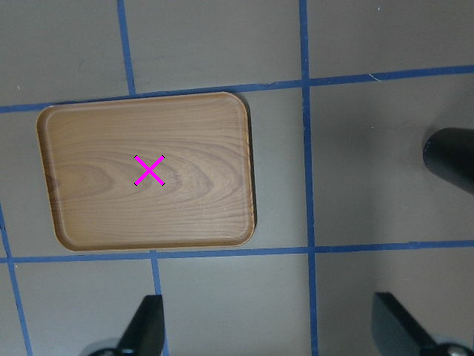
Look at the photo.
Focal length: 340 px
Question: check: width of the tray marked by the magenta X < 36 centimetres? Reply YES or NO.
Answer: YES

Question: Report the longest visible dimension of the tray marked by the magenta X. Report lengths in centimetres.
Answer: Around 31.8 centimetres

